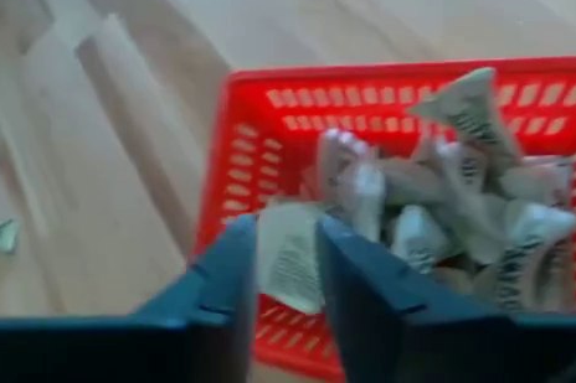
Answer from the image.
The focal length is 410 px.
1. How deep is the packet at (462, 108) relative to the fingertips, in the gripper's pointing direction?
Something like 4.7 cm.
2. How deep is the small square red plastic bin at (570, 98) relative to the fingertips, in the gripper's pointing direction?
Something like 4.3 cm.
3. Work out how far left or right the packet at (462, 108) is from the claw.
Should be 6.5 cm to the right.
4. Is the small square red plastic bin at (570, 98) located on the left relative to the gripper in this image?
no
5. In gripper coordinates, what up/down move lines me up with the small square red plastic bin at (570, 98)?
Move 2.7 cm up.
